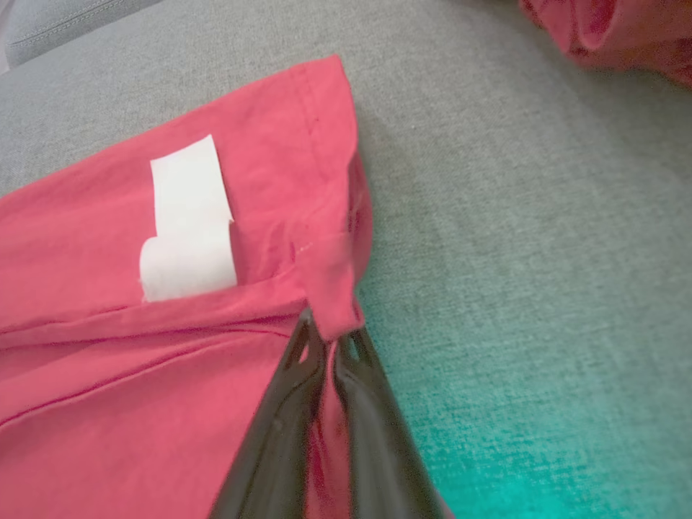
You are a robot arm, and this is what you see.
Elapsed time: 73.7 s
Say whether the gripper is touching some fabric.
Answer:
Yes, the gripper is pinching a piece of fabric.
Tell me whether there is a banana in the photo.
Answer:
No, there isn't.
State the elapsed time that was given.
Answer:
73.7 s
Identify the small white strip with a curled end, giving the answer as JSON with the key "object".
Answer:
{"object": "fabric tag"}
distance camera the red garment @ (42, 238)
Roughly is fine. Use a full sentence.
Answer:
The red garment @ (42, 238) appears at a camera distance of 12 centimeters.
